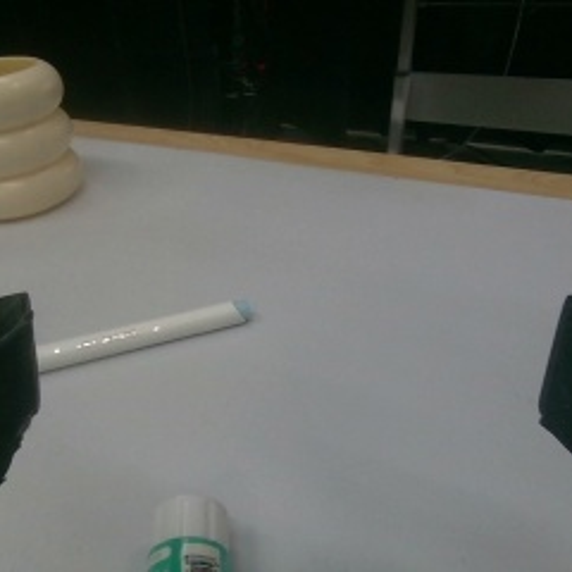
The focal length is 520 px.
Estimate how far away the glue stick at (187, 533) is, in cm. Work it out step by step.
Real span: about 2.3 cm
Opposite edges: (153, 533), (229, 533)
Span in pixels = 229 - 153 = 76 px
Depth = focal length * real span / span in pixels = 520 * 2.3 / 76 = 15.7 cm
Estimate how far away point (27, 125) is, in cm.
35.3
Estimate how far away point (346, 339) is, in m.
0.254
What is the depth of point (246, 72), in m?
1.907
